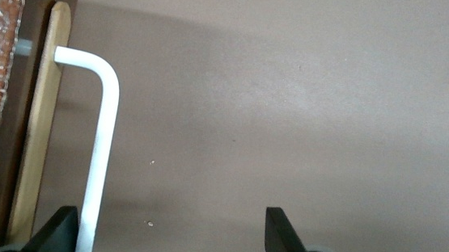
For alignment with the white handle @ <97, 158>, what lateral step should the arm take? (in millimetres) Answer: Should be 29 millimetres left.
